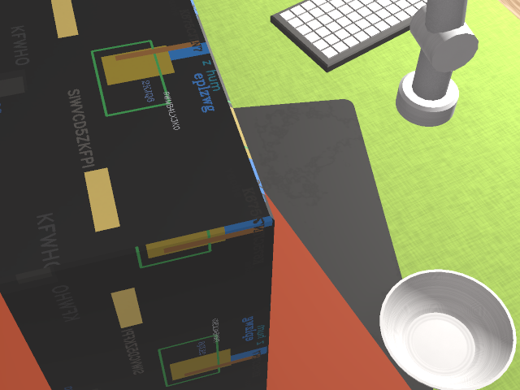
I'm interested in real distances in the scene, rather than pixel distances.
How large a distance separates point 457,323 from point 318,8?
20.10 inches

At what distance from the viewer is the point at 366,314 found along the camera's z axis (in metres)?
0.790

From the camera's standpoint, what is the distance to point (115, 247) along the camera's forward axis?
14.9 centimetres

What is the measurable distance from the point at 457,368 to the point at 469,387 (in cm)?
4.1

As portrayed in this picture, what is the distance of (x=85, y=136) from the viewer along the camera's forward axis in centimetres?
16.7

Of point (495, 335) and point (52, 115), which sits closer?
point (52, 115)

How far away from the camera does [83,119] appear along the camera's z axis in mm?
170

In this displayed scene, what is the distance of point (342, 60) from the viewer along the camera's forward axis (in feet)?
3.326

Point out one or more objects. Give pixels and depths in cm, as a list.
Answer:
- bowl (448, 330): 77.6 cm

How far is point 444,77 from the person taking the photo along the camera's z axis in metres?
0.907

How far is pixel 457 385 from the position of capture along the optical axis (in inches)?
28.50

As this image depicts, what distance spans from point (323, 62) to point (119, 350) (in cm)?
86.4

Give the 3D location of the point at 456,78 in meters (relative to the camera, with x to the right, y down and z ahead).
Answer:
(0.266, -0.158, 1.011)

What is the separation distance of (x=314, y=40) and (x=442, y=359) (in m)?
0.481

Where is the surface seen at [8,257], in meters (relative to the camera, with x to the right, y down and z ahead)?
(-0.050, 0.012, 0.148)

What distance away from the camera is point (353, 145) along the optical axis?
935 millimetres

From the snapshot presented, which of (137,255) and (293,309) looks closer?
(137,255)
